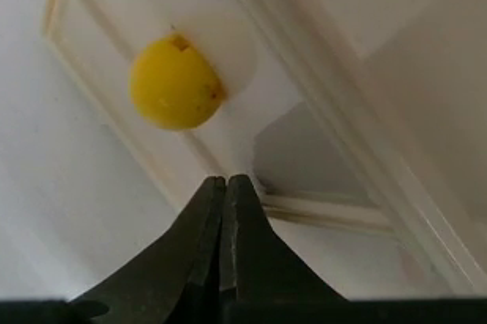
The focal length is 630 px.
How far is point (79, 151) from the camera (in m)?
0.23
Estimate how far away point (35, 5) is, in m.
0.23
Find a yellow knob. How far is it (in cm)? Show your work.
Position in the image: (175, 88)
Edges: (140, 53), (207, 120)
Span in the image = √((207 - 140)² + (120 - 53)²) = 95 px
True span ≈ 1.9 cm
Depth = focal length · true span / span in the image = 630 · 1.9 / 95 = 12.6 cm
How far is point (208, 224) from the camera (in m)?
0.11
